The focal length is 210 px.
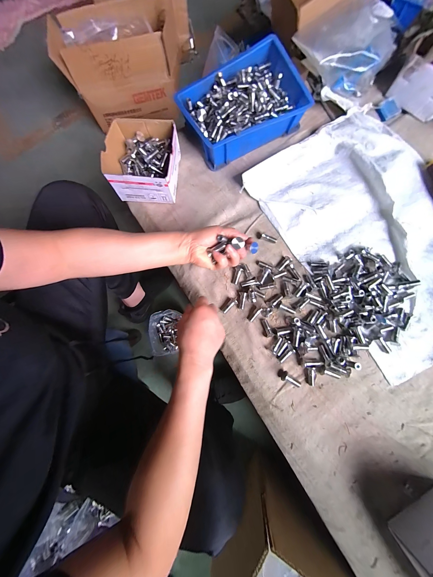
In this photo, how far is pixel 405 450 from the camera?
0.37m

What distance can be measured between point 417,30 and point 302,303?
2.264 feet

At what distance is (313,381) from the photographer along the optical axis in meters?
0.39

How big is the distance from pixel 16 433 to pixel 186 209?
0.45m

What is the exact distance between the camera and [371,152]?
47.9cm

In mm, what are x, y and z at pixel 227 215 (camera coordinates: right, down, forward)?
(26, -170, 481)

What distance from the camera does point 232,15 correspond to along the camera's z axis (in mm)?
1165

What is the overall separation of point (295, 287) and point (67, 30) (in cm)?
116.8

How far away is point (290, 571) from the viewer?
49.0 centimetres

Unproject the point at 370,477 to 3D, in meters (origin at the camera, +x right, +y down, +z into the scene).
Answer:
(0.266, 0.327, 0.359)

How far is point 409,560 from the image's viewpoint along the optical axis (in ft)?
1.02

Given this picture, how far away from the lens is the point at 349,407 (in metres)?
0.39

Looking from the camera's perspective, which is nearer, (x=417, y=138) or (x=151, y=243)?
(x=151, y=243)

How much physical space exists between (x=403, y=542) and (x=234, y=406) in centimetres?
41.7

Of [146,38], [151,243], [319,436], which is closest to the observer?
[151,243]

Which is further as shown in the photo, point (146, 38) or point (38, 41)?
point (38, 41)

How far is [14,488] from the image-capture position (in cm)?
17.1

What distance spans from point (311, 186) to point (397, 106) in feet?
1.06

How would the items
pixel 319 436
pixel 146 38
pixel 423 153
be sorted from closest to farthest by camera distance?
pixel 319 436
pixel 423 153
pixel 146 38

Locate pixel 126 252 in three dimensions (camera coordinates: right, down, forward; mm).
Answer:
(-142, -57, 329)

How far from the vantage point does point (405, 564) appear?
319 mm

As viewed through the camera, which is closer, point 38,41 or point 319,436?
point 319,436

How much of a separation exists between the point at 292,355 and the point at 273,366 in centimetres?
4.4
